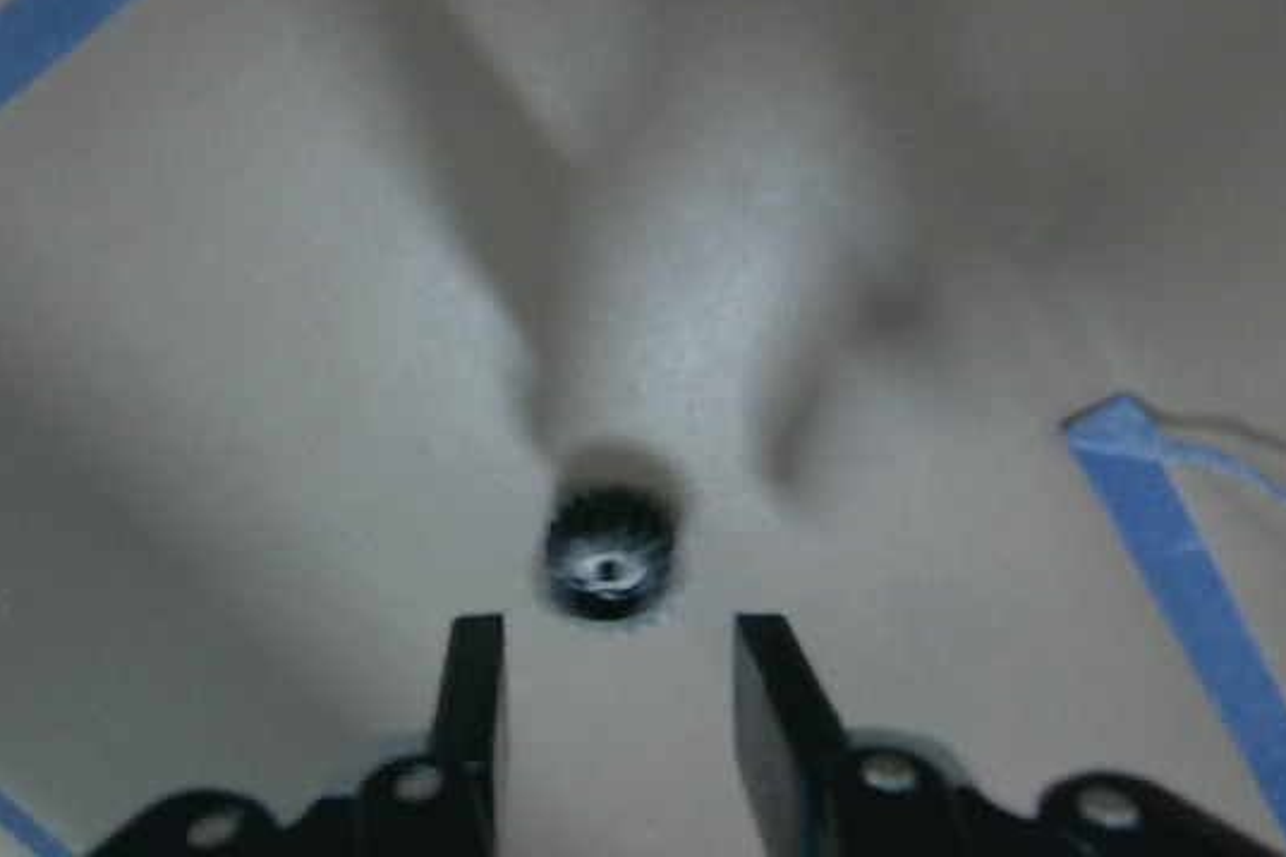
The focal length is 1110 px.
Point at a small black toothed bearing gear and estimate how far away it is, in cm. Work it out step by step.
Pixel: (609, 551)
Edge pixels: (544, 554), (671, 554)
Apparent size = 671 - 544 = 127 px
Actual size ~ 2.1 cm
Depth = focal length * actual size / apparent size = 1110 * 2.1 / 127 = 18.4 cm
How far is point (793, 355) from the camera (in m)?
0.162
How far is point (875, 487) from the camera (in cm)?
17.1
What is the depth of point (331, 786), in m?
0.228
